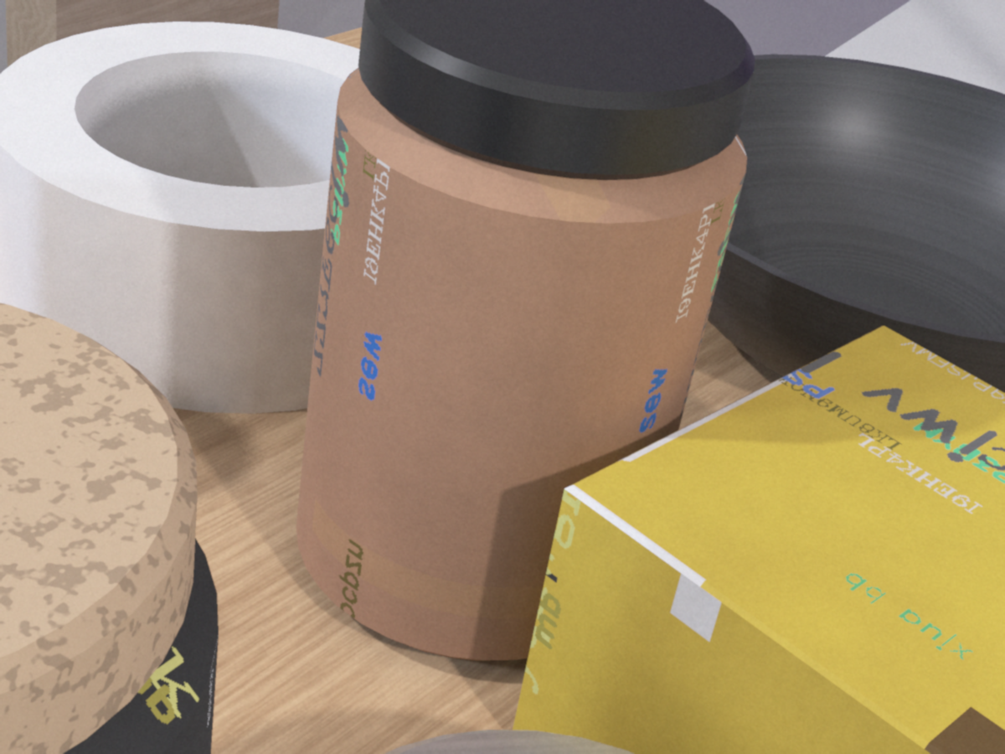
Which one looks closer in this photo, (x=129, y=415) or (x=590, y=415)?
(x=129, y=415)

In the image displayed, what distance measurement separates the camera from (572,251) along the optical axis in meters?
0.246

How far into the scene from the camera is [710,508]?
0.254 metres

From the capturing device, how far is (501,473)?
0.270 m

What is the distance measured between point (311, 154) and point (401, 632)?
0.171 meters

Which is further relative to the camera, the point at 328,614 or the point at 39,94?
the point at 39,94

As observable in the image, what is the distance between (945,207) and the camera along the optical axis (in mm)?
465

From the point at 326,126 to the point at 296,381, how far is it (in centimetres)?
8.9

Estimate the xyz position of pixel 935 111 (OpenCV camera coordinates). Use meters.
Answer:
(0.131, -0.080, 0.468)

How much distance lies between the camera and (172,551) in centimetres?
14.5

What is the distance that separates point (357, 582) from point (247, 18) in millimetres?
2009

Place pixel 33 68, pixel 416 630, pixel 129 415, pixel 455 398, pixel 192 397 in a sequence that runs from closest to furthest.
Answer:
pixel 129 415 → pixel 455 398 → pixel 416 630 → pixel 192 397 → pixel 33 68

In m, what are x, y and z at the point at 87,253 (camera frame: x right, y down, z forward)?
(-0.091, -0.027, 0.339)

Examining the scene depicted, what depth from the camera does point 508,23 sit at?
25.4 centimetres

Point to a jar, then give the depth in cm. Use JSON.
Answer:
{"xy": [507, 291], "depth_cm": 25.0}

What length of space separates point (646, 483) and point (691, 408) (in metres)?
0.133

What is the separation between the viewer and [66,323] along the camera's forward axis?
1.157 feet

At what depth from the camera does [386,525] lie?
0.927 ft
